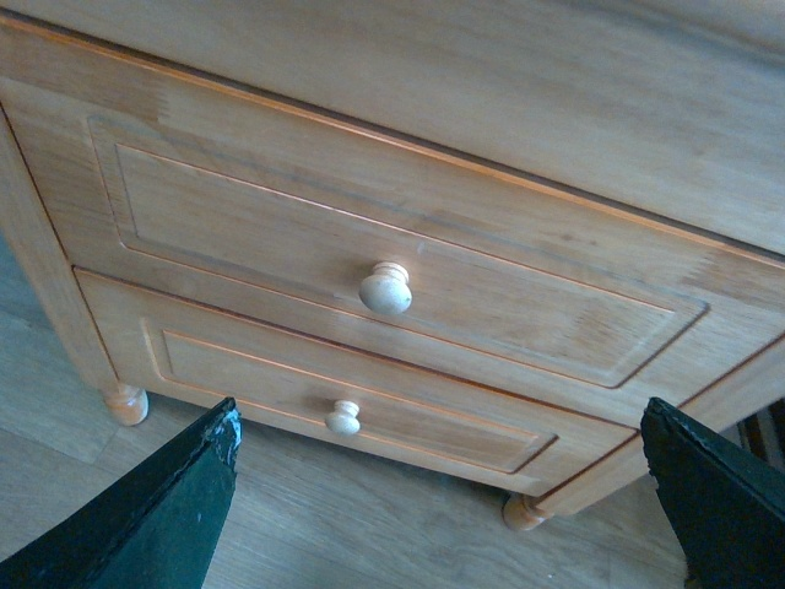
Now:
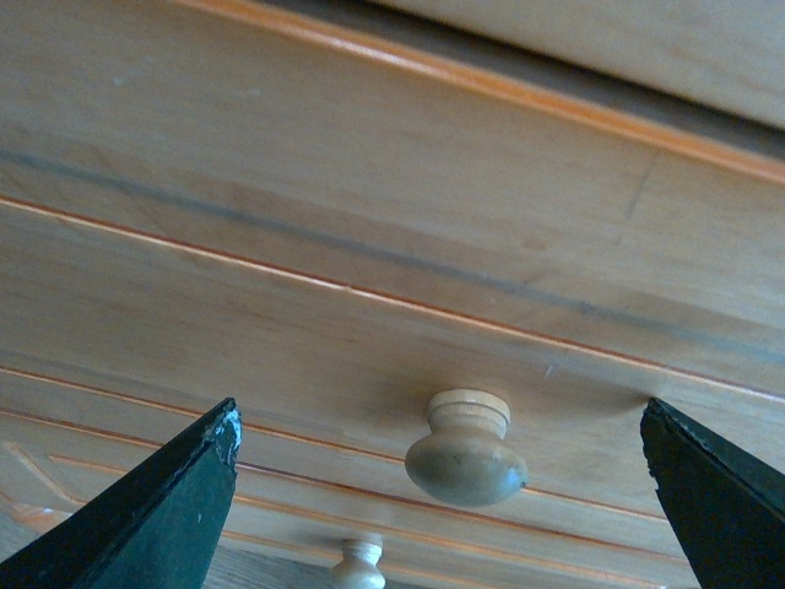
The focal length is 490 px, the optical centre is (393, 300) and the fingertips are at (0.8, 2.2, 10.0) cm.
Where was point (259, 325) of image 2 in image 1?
[298, 228]
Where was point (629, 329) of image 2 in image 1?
[444, 227]
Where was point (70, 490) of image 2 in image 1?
[164, 367]
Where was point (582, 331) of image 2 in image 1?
[427, 229]
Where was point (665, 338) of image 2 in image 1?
[459, 231]
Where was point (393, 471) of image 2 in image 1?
[360, 326]
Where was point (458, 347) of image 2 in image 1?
[380, 238]
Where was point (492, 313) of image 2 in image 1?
[391, 220]
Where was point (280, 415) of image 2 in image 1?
[302, 284]
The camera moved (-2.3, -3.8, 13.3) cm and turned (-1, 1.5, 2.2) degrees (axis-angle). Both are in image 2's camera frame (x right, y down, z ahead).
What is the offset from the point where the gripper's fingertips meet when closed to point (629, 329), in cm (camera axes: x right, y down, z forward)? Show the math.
In image 1: (444, 227)
Lens distortion: small
Corrected for the turn = (444, 227) rotated by (1, -1.5, -2.2) degrees = (428, 217)
Disparity in x = 428 - 629 = -201 px
Pixels from centre = 428 - 393 = 35 px
Depth = (focal length * move right - pixels from centre * move ahead) / disparity = (490 * (-2.3) - 35 * 13.3) / (-201) = (-1127 - 465.5) / (-201) = -1592.5 / (-201) = 7.9 cm
Right of the camera = (x - centre x) * depth / focal length = (629 - 393) * 7.9 / 490 = 3.8 cm
Down from the camera = (y - centre y) * depth / focal length = (329 - 300) * 7.9 / 490 = 0.5 cm
Offset = (right, down, depth) - fingertips = (3.8, 0.5, 7.9) - (0.8, 2.2, 10.0) = (3.0, -1.7, -2.1) cm
If I closed now, would that point be between the fingertips? no
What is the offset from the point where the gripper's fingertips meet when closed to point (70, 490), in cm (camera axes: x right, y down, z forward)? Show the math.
In image 1: (164, 367)
Lens distortion: small
Corrected for the turn = (164, 367) rotated by (1, -1.5, -2.2) degrees = (151, 368)
Disparity in y = 368 - 490 = -122 px
Pixels from centre = 368 - 300 = 68 px
Depth = (focal length * move down - pixels from centre * move ahead) / disparity = (490 * (-3.8) - 68 * 13.3) / (-122) = (-1862 - 904.4) / (-122) = -2766.4 / (-122) = 22.7 cm
Right of the camera ~ -15.2 cm
Down from the camera ~ 8.9 cm
Offset = (right, down, depth) - fingertips = (-15.2, 8.9, 22.7) - (0.8, 2.2, 10.0) = (-16.0, 6.7, 12.7) cm
If I closed now, would that point be between the fingertips? no
